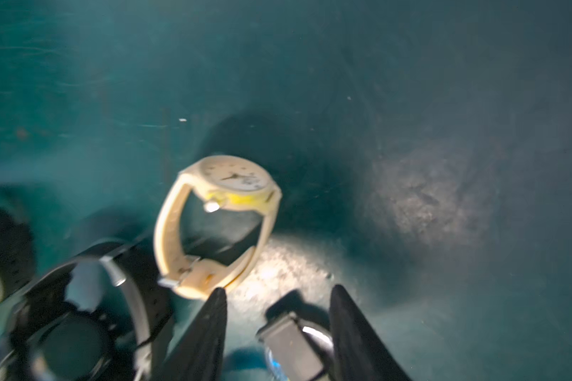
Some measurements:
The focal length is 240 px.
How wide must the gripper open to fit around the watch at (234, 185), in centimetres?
5.1 cm.

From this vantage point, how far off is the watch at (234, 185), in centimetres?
9.5 cm.

